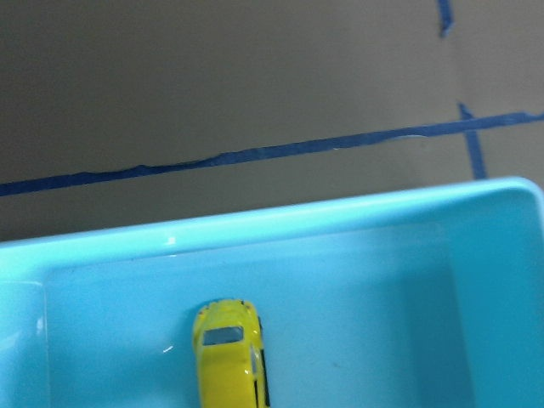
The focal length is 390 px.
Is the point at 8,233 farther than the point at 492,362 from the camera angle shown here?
Yes

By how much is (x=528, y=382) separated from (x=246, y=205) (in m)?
0.208

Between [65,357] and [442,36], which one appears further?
[442,36]

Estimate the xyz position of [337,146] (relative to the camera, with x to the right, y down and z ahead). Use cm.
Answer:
(5.0, -4.4, 30.6)

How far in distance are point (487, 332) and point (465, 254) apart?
0.170 feet

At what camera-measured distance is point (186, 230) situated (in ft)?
0.691

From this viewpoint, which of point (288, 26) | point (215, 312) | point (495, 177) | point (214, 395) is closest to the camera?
point (214, 395)

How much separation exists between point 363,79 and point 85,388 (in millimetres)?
314

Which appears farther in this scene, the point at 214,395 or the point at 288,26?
the point at 288,26

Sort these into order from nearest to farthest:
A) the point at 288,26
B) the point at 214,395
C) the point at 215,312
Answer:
the point at 214,395 → the point at 215,312 → the point at 288,26

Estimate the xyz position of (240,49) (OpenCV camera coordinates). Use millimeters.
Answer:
(-27, -125, 322)

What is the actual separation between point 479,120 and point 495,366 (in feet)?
0.588

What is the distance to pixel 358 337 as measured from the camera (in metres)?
0.283

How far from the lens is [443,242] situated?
0.952 feet

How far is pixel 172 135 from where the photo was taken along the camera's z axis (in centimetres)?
31.2

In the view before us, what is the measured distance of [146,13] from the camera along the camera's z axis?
13.00 inches

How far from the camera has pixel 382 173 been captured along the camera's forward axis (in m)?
0.302

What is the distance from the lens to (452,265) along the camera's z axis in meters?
0.287

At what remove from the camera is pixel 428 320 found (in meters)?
0.283

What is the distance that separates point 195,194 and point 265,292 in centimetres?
9.2

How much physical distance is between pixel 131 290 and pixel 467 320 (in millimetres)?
244

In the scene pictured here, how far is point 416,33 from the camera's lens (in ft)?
1.048

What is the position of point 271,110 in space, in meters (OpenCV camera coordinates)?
(-0.001, -0.074, 0.313)
